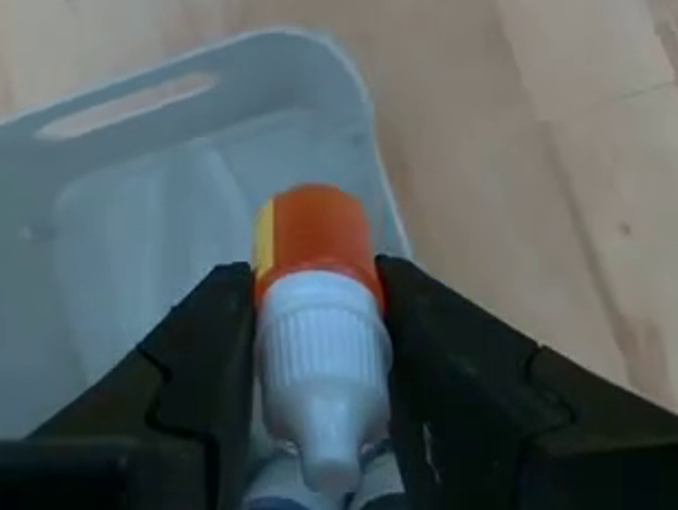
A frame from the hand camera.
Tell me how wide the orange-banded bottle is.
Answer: 1.5 centimeters
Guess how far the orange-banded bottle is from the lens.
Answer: 8.4 centimeters
